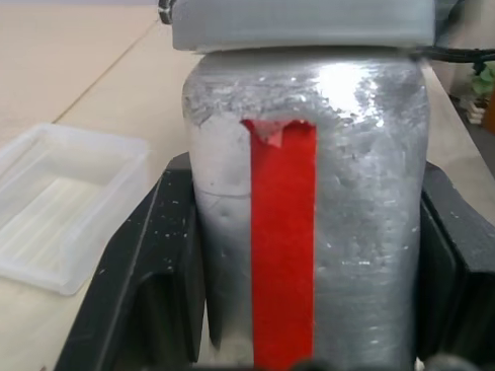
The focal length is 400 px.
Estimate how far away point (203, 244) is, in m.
0.070
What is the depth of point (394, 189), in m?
0.061
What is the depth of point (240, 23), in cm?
5.9
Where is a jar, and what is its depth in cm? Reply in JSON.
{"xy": [299, 226], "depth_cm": 5.9}
